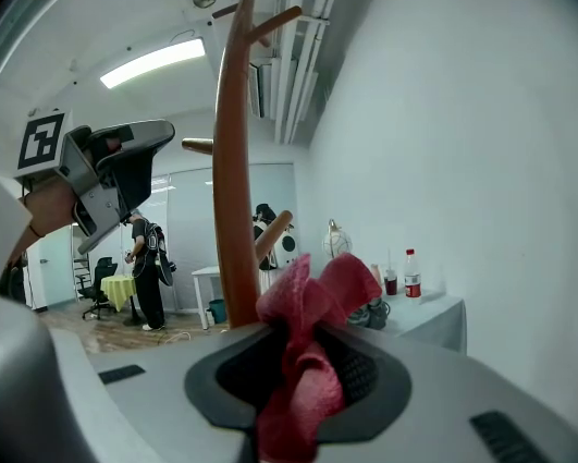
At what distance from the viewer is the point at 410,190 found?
0.734 meters

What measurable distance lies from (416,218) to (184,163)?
3.154 m

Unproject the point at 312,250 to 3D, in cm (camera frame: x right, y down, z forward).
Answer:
(38.5, 29.8, 260.6)

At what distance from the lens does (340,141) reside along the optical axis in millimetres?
1506

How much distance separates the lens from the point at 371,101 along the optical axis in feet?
3.001

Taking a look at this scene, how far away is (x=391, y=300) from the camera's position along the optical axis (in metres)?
0.635

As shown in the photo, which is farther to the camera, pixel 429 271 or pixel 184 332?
pixel 184 332

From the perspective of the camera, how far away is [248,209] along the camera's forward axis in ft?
0.463

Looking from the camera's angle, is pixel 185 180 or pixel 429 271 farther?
pixel 185 180

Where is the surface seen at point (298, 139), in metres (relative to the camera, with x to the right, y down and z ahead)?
(0.156, -1.613, 2.705)

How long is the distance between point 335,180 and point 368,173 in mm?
627

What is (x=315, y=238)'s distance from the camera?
2.634 meters

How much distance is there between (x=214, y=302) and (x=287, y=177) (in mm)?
2210

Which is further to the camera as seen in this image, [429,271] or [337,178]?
[337,178]

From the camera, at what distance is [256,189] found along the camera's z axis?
2.594 meters

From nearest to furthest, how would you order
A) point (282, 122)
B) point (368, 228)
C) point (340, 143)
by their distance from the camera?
point (368, 228), point (340, 143), point (282, 122)

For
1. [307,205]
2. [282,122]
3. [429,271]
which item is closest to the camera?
[429,271]

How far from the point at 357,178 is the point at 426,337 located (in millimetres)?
1207

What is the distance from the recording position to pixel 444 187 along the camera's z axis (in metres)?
0.529

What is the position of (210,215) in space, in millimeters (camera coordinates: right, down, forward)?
(-1242, -266, 2495)

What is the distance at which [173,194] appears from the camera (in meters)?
2.435

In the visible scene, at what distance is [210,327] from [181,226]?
1614mm

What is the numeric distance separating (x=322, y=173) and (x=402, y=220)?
59.24 inches
